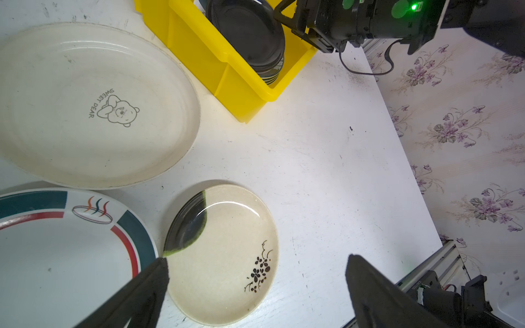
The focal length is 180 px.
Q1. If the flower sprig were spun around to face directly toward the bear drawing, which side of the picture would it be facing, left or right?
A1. left

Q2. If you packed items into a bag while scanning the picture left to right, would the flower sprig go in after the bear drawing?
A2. yes

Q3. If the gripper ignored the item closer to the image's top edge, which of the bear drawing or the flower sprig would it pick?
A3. the flower sprig

